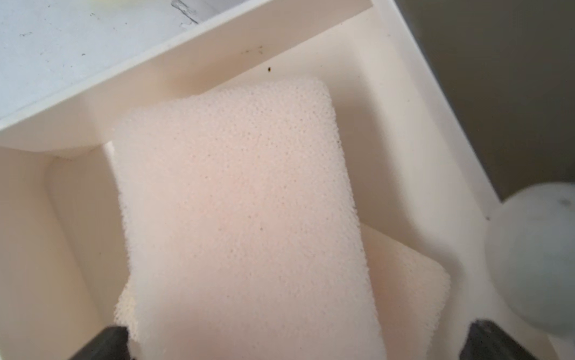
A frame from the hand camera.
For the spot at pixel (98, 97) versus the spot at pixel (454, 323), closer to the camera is the spot at pixel (98, 97).
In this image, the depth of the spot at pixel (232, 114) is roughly 0.116 m.
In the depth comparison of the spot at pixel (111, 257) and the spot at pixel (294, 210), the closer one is the spot at pixel (294, 210).
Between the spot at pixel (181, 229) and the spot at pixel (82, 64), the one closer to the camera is the spot at pixel (181, 229).
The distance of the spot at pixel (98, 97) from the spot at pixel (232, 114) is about 0.048 m.
